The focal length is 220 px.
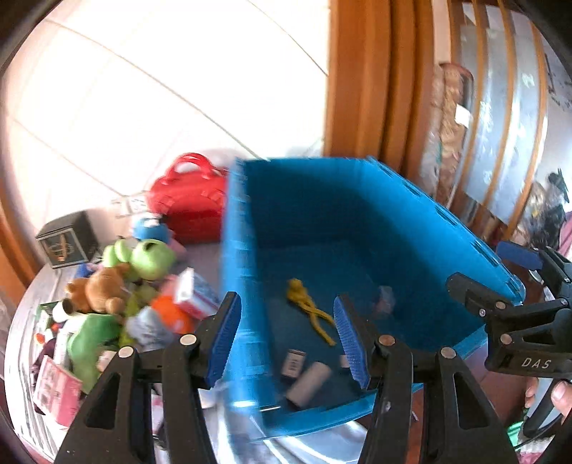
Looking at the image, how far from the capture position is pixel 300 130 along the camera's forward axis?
29.62 inches

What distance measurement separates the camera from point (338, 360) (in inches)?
16.44

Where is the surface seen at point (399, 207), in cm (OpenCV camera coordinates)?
(27.7, -8.2, 47.8)

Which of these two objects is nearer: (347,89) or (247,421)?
(247,421)

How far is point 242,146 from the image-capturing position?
72.7cm

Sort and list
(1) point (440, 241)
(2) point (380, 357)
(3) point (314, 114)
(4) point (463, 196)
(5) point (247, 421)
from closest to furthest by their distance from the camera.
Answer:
1. (2) point (380, 357)
2. (5) point (247, 421)
3. (1) point (440, 241)
4. (3) point (314, 114)
5. (4) point (463, 196)

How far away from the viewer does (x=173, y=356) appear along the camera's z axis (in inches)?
2.51

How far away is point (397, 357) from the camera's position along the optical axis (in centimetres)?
6.3

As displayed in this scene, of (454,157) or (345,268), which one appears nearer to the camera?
(345,268)

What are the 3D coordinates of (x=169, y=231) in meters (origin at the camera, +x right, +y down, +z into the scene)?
(-0.345, -0.031, 0.592)

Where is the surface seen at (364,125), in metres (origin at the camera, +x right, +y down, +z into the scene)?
(0.284, -0.415, 0.672)

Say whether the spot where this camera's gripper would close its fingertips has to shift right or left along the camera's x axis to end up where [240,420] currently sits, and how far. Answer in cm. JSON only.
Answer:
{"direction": "left", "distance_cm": 8.5}

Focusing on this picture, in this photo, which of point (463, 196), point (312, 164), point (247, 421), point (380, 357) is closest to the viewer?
point (380, 357)

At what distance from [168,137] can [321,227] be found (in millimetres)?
607

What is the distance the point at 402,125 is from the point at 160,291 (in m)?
0.998

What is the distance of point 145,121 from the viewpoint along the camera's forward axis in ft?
1.788

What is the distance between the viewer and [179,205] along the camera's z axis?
60.5 cm

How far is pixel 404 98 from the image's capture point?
0.622 m

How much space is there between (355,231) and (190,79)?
0.752m

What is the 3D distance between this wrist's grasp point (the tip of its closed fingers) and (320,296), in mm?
451

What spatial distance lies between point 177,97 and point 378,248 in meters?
0.787

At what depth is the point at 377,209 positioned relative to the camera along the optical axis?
0.569m

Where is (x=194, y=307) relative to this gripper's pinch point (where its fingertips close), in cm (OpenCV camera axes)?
(-19.2, 10.5, 29.2)

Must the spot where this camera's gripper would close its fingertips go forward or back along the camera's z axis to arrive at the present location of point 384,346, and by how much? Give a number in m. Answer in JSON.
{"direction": "back", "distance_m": 0.061}

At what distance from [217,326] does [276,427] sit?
0.093 meters

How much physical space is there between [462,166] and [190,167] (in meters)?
1.379

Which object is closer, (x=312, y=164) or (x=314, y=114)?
(x=312, y=164)
